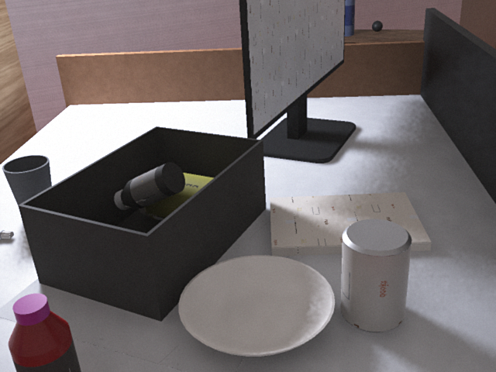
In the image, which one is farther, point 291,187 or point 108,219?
point 291,187

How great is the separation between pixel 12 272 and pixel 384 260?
0.52 m

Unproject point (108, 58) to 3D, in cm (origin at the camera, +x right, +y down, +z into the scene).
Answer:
(-36.0, -32.9, 139.9)

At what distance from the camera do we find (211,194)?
713mm

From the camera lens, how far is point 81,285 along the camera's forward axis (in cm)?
69.3

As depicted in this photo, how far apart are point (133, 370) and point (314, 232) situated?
32.7cm

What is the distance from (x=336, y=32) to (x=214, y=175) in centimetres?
52.8

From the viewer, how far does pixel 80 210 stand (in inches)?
30.69

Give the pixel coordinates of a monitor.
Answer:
(289, 72)

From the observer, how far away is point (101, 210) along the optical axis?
0.82 metres

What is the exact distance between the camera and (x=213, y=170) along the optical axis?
35.35 inches

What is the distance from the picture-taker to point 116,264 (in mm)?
643

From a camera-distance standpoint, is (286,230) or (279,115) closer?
(286,230)

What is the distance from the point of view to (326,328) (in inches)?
24.55

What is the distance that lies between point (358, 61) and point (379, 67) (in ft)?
0.18

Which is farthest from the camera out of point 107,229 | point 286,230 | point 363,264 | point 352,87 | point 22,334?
point 352,87

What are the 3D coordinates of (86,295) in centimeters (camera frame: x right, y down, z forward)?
(-20.8, 14.1, 69.8)

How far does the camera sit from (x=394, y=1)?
423.0 centimetres

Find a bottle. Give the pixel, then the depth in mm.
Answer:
(41, 338), 491 mm
